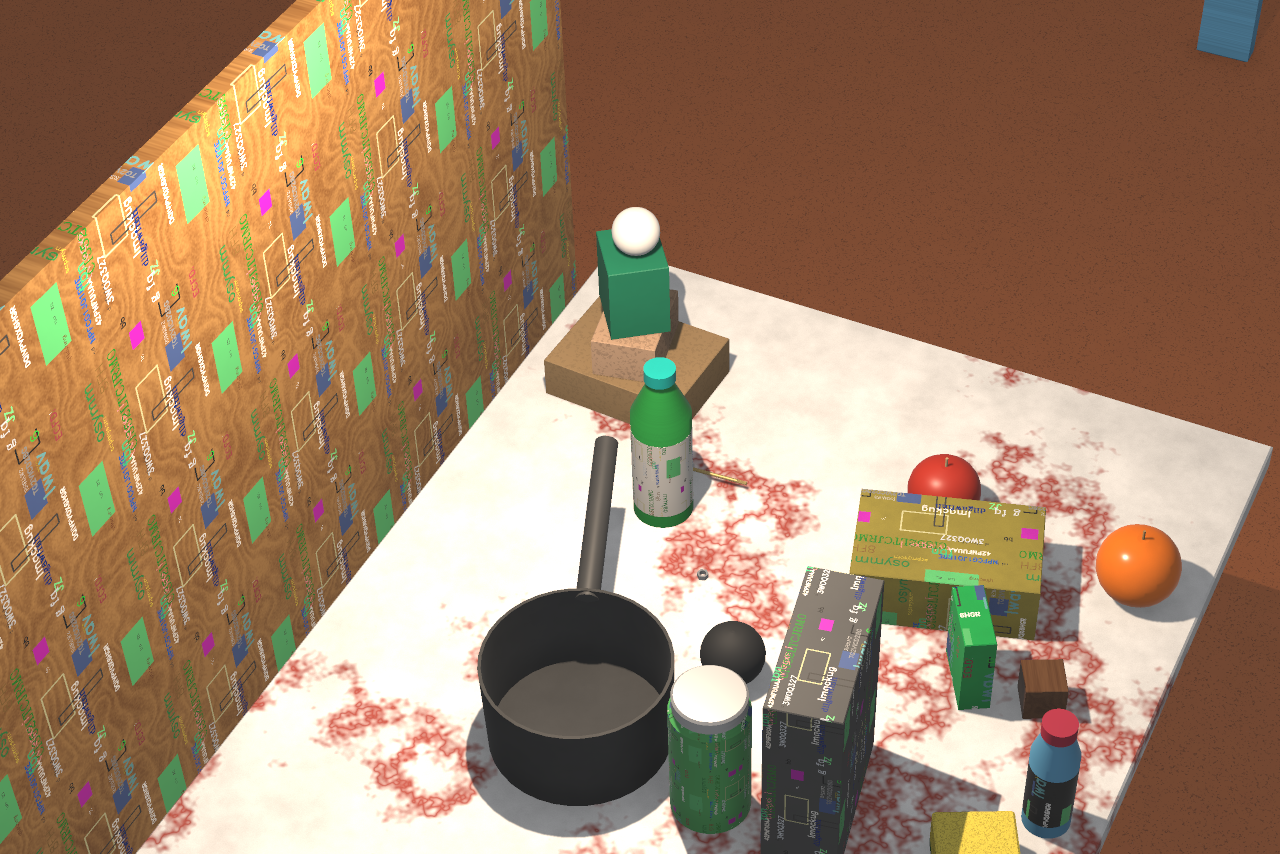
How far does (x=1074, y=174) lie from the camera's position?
155.77 inches

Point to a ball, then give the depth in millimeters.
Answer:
(635, 231), 2268 millimeters

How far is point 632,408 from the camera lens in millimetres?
2208

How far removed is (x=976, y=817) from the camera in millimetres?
1973

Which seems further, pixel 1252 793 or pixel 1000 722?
pixel 1252 793

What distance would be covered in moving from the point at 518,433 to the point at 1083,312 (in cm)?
156.7

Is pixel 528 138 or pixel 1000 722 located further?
pixel 528 138

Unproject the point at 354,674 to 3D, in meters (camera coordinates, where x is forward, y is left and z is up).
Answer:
(2.156, 0.260, -0.225)

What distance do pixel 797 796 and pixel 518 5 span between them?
0.86m

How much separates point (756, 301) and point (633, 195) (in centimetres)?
146.0

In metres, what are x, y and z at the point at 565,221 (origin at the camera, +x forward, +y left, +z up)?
(2.585, 0.081, 0.224)

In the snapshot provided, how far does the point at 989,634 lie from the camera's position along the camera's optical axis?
2.06m

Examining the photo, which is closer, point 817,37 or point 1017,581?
point 1017,581

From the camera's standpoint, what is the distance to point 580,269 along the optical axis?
3.81 m

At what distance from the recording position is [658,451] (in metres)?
2.21

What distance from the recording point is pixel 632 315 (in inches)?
91.38

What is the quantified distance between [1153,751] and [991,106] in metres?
1.41

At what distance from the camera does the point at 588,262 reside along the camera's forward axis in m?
3.82
